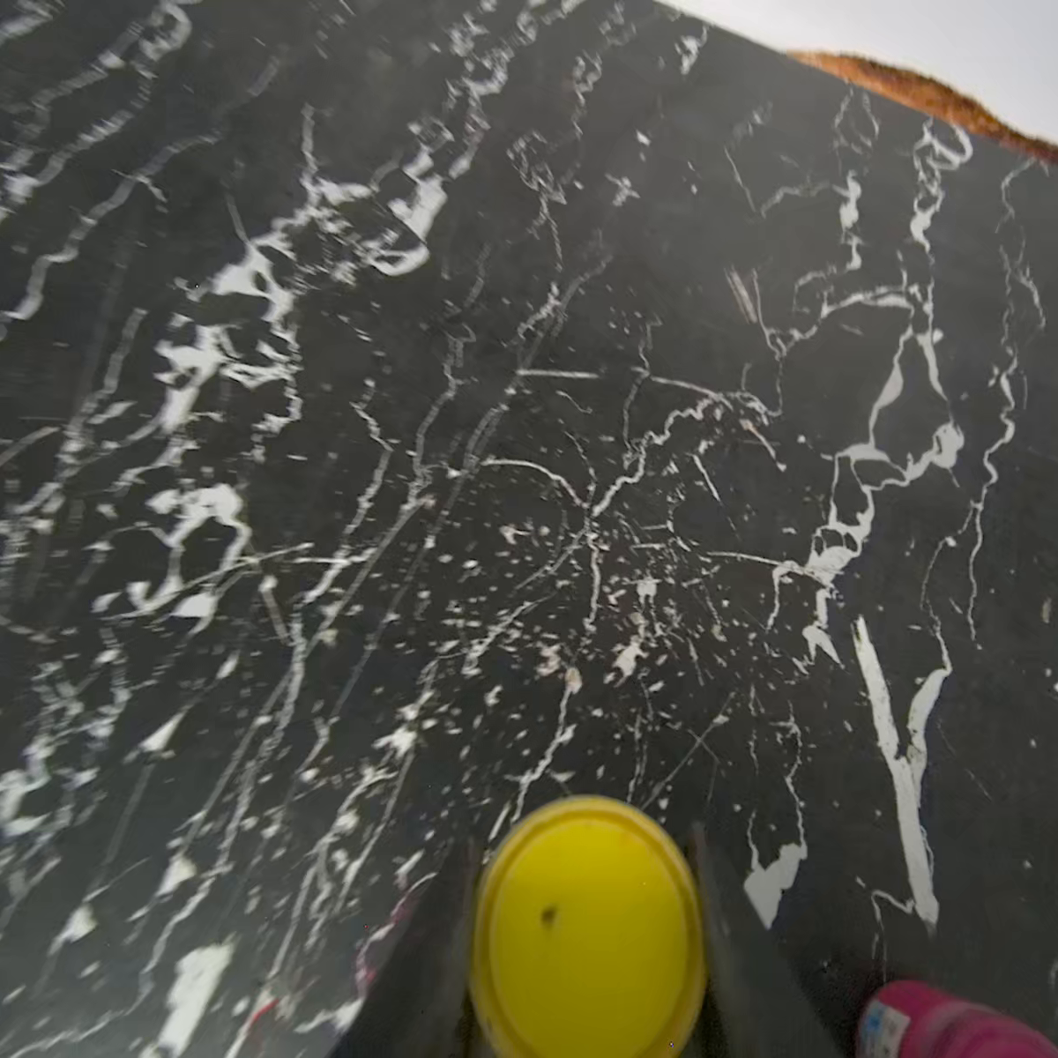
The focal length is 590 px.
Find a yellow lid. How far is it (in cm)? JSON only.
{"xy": [584, 953], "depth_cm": 7.6}
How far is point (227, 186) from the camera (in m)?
0.217
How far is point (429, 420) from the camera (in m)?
0.195
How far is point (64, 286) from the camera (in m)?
0.194
